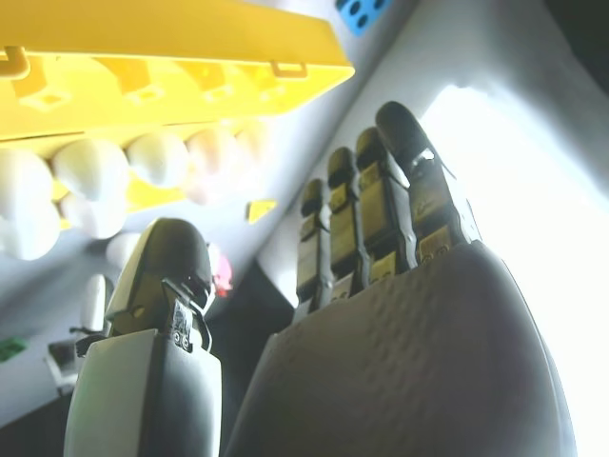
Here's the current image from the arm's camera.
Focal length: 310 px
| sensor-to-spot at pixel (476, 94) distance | 27 centimeters |
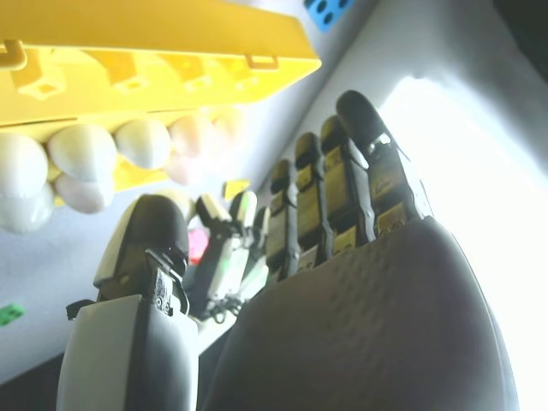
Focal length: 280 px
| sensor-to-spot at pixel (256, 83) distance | 22 centimeters |
